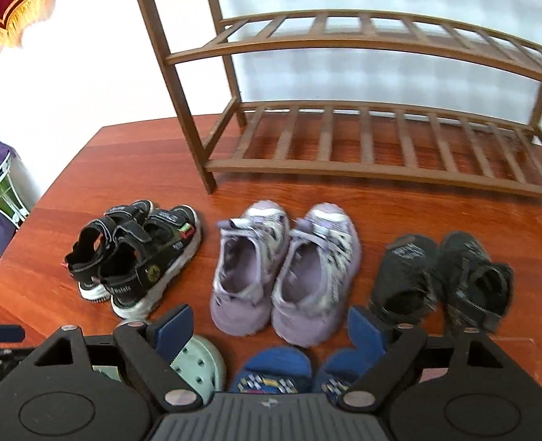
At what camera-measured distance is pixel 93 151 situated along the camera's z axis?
2.459ft

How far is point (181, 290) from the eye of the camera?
40.9 cm

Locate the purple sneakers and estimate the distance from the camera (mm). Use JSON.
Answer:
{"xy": [284, 269], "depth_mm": 325}

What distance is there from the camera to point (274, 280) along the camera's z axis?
0.35 metres

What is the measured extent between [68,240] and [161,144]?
314 millimetres

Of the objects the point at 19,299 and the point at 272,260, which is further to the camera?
the point at 19,299

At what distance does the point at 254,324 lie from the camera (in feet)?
1.10

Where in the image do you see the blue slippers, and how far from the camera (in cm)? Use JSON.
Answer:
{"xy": [291, 371], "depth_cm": 29.1}

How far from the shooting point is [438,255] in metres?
0.34

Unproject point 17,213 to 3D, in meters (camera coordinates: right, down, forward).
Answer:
(-1.335, -0.060, 1.182)

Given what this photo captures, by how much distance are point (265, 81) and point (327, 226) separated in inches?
16.14

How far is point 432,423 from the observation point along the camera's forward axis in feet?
0.14

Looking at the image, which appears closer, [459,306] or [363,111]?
[459,306]

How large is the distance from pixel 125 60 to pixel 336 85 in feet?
1.77

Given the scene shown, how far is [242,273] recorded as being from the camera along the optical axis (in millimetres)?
350

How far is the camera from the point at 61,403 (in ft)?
0.14

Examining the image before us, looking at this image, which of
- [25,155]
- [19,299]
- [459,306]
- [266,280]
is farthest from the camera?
[25,155]

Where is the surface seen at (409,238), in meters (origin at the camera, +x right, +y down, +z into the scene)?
(0.185, 0.022, 0.378)

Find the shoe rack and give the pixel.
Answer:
[361, 146]

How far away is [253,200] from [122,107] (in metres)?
0.58
